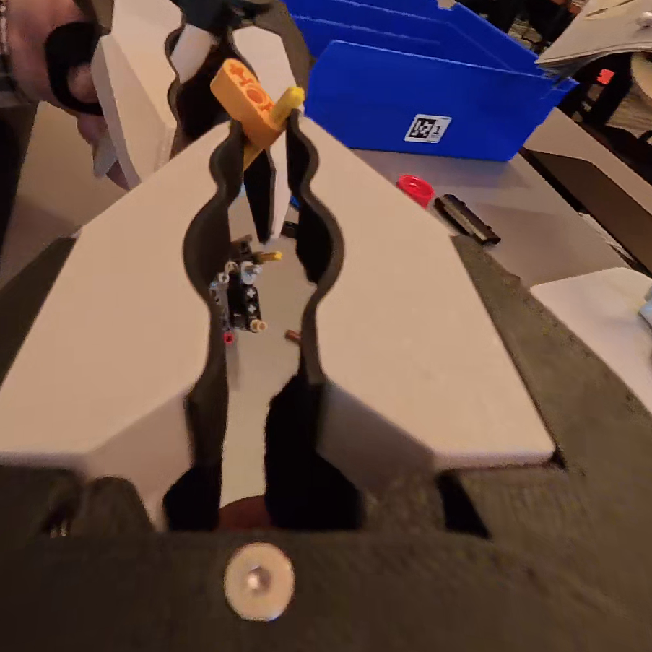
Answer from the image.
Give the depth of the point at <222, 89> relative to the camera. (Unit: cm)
13.7
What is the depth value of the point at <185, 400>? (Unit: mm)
72
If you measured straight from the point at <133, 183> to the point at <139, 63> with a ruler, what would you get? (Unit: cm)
4.2
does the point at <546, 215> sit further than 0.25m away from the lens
yes
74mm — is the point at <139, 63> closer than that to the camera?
no
